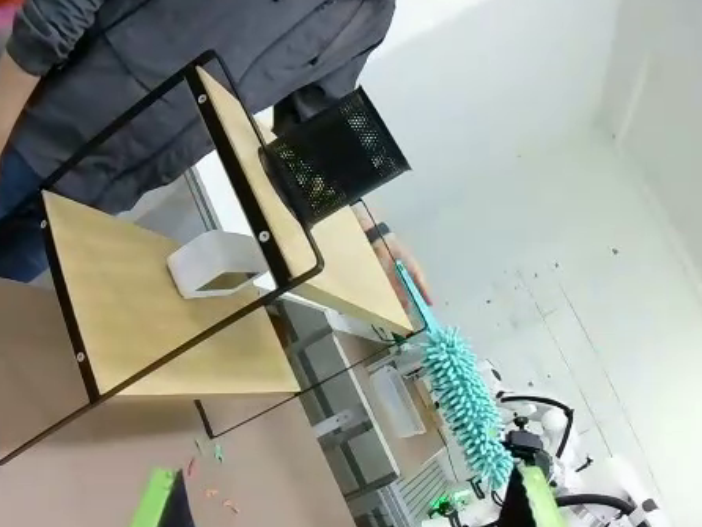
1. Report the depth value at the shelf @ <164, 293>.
Approximately 0.57m.
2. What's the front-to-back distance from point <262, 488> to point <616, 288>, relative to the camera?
Approximately 2.69m.
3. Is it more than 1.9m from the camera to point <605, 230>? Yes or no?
Yes.
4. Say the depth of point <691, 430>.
Approximately 3.13m.
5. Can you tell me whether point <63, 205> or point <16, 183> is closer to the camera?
Point <63, 205>.
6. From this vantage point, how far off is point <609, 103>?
Approximately 3.43m.
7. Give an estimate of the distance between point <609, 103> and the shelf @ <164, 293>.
Approximately 3.62m.
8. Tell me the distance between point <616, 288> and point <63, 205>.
Approximately 3.69m.
